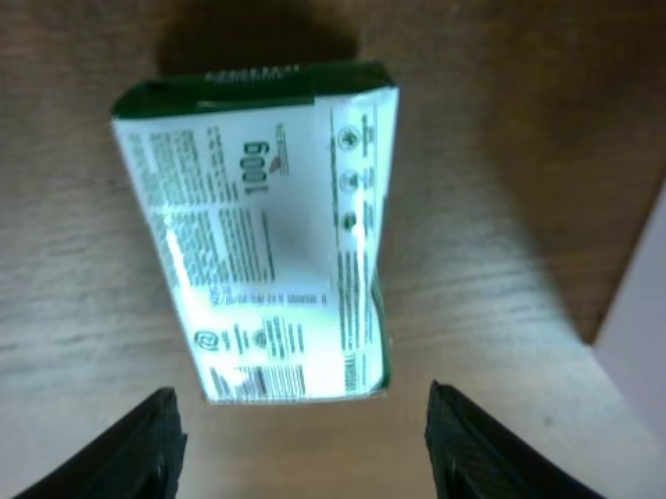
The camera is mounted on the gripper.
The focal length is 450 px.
How far is the point at (52, 270) from where the picture was taken?
Answer:
Roughly 13.2 centimetres
Find the distance between the point at (412, 130) and the green-and-white packet at (260, 250).
Answer:
Roughly 5.1 centimetres
closer one? the point at (594, 151) / the green-and-white packet at (260, 250)
Answer:
The green-and-white packet at (260, 250)
Depth of the point at (412, 130) from the viewer?
Answer:
Roughly 11.7 centimetres
Give me the range from the camera to the point at (600, 270).
Answer:
Roughly 14.8 centimetres
